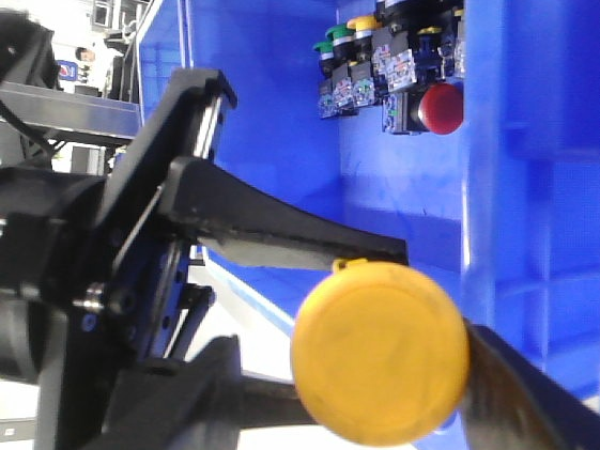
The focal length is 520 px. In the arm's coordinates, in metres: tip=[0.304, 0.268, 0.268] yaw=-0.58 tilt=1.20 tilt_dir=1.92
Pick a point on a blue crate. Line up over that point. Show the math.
Blue crate: at (493, 203)
Going straight down, the gripper lands at: (349, 369)
Offset right in the picture ~ -0.004 m
Offset up in the picture ~ 0.045 m
Picture right, in the arm's axes = (cos(yaw), sin(yaw)) = (cos(-0.58), sin(-0.58)) = (0.836, -0.548)
Picture up, in the arm's axes = (-sin(yaw), cos(yaw)) = (0.548, 0.836)
Move = offset right * picture right + offset up * picture up = -0.004 * (0.836, -0.548) + 0.045 * (0.548, 0.836) = (0.021, 0.040) m
Goal = tip + move = (0.304, 0.268) + (0.021, 0.040) = (0.325, 0.308) m
Length of the move = sqrt(0.021**2 + 0.040**2) = 0.045 m
Lined up already (within 0.02 m)? 0.045 >= 0.02, so no
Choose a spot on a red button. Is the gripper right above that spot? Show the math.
Red button: at (441, 109)
Going straight down, the gripper lands at: (349, 369)
Offset right in the picture ~ -0.174 m, after correcting for the viewing angle (in raw pixels, the point is right of the landing spot)
Offset up in the picture ~ 0.173 m
Picture right, in the arm's axes = (cos(yaw), sin(yaw)) = (cos(-0.58), sin(-0.58)) = (0.836, -0.548)
Picture up, in the arm's axes = (-sin(yaw), cos(yaw)) = (0.548, 0.836)
Move = offset right * picture right + offset up * picture up = -0.174 * (0.836, -0.548) + 0.173 * (0.548, 0.836) = (-0.051, 0.240) m
Goal = tip + move = (0.304, 0.268) + (-0.051, 0.240) = (0.253, 0.508) m
Length of the move = sqrt((-0.051)**2 + 0.240**2) = 0.245 m
Lined up (within 0.02 m)? 0.245 >= 0.02, so no
